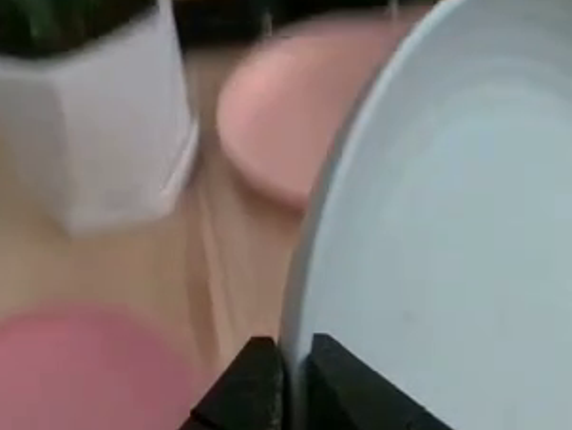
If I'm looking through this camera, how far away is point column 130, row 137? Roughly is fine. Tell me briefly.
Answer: About 37 cm from the camera.
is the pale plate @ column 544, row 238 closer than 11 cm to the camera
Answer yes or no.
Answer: no
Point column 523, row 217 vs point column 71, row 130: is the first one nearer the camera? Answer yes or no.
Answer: yes
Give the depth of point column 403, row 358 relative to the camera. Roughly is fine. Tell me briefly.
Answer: 14 cm.
